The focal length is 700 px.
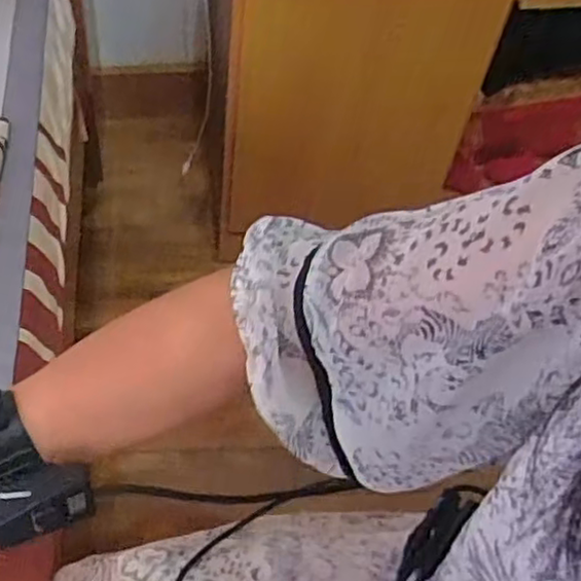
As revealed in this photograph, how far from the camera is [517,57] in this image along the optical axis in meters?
1.31

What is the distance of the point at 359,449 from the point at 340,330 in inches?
2.89

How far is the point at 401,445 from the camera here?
0.36 metres

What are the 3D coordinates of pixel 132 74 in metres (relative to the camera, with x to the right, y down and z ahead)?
(-0.361, -0.472, 1.560)

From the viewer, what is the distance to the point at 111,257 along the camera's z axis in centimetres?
138.1

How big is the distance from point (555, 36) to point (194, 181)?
0.69 metres

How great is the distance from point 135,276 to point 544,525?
1178 mm

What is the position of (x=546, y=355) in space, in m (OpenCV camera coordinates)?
(0.099, 0.028, 0.310)

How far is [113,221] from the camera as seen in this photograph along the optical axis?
1523mm

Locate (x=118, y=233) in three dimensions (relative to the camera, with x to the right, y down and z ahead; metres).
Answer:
(-0.364, -0.114, 1.430)

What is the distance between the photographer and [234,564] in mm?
569

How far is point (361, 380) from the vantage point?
376 millimetres

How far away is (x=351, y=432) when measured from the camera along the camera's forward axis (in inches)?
15.34

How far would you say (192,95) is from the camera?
1613mm

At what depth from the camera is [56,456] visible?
38.0cm
